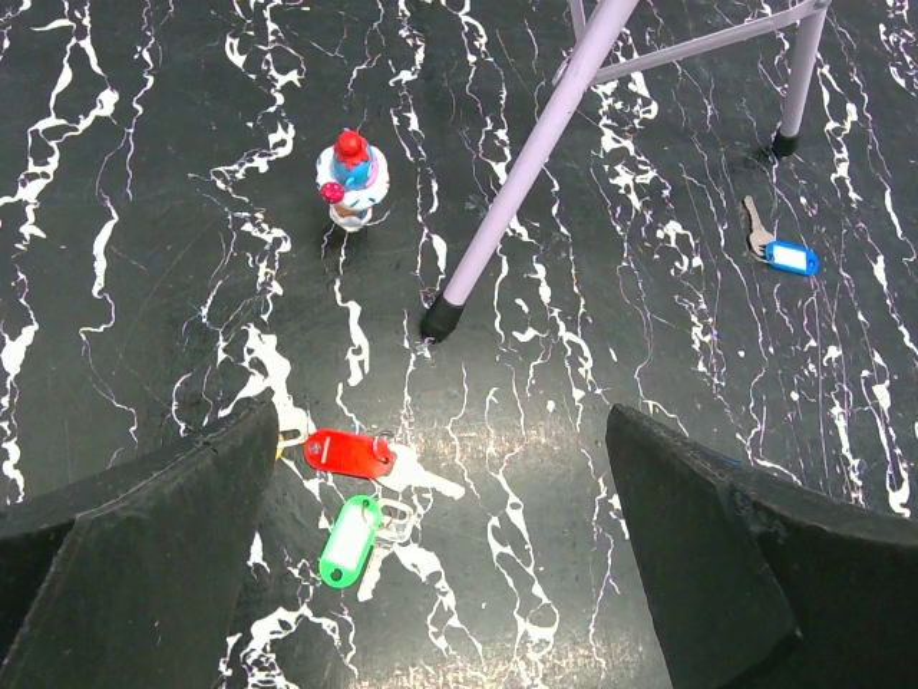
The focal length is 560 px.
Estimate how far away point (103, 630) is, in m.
0.075
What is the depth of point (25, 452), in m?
0.280
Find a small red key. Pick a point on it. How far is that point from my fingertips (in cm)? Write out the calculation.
Where the fingertips would meet: pixel (441, 417), depth ≈ 14.9 cm
Small red key: pixel (330, 451), depth ≈ 31.2 cm
Ahead = object depth - fingertip depth = 31.2 - 14.9 = 16.3 cm
Right of the fingertips ≈ -6.3 cm
Down from the fingertips ≈ 3.9 cm
Total distance = √(ahead² + right² + down²) = √(16.3² + (-6.3)² + 3.9²) = 17.9 cm
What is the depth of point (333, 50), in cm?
39.6
